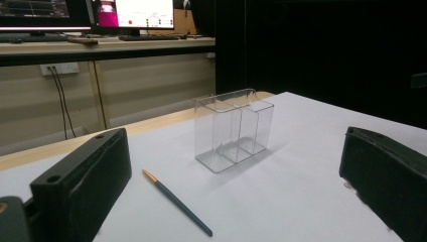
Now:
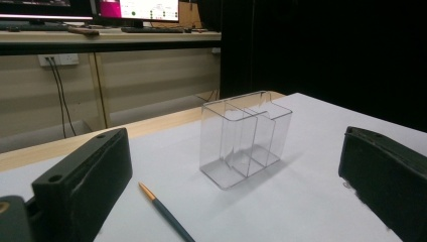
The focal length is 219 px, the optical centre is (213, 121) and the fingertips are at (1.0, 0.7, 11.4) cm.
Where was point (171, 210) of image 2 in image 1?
[171, 189]
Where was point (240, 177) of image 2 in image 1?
[230, 163]
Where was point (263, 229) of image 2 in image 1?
[249, 202]
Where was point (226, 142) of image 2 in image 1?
[216, 134]
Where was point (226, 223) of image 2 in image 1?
[217, 198]
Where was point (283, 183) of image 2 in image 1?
[269, 167]
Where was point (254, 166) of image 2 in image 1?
[242, 154]
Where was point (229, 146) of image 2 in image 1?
[219, 138]
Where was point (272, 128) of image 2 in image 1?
[256, 120]
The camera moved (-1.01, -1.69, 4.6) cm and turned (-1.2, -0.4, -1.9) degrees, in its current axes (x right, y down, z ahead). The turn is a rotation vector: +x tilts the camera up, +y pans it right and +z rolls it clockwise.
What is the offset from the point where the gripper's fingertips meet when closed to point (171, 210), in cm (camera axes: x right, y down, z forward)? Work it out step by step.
In image 1: (171, 189)
Lens distortion: small
Corrected for the turn = (171, 189) rotated by (1.2, 0.4, 1.9) degrees = (171, 183)
Shift in y = 183 - 210 = -27 px
Pixels from centre = 183 - 121 = 62 px
Depth = (focal length × move down - pixels from centre × move ahead) / shift = (219 × (-1.69) - 62 × 4.6) / (-27) = (-370.11 - 285.2) / (-27) = -655.31 / (-27) = 24.3 cm
Right of the camera = (x - centre x) × depth / focal length = (171 - 213) × 24.3 / 219 = -4.7 cm
Down from the camera = (y - centre y) × depth / focal length = (210 - 121) × 24.3 / 219 = 9.9 cm
From the fingertips = (right, down, depth) - fingertips = (-4.7, 9.9, 24.3) - (1.0, 0.7, 11.4) = (-5.7, 9.2, 12.9) cm
Between the fingers? no
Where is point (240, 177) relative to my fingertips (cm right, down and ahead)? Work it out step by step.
In image 1: (230, 163)
Lens distortion: small
Corrected for the turn = (230, 163) rotated by (1.2, 0.4, 1.9) degrees = (230, 159)
Shift in y = 159 - 177 = -18 px
Pixels from centre = 159 - 121 = 38 px
Depth = (focal length × move down - pixels from centre × move ahead) / shift = (219 × (-1.69) - 38 × 4.6) / (-18) = (-370.11 - 174.8) / (-18) = -544.91 / (-18) = 30.3 cm
Right of the camera ≈ 3.6 cm
Down from the camera ≈ 7.9 cm
From the fingertips = (right, down, depth) - fingertips = (3.6, 7.9, 30.3) - (1.0, 0.7, 11.4) = (2.6, 7.2, 18.9) cm
Between the fingers? no
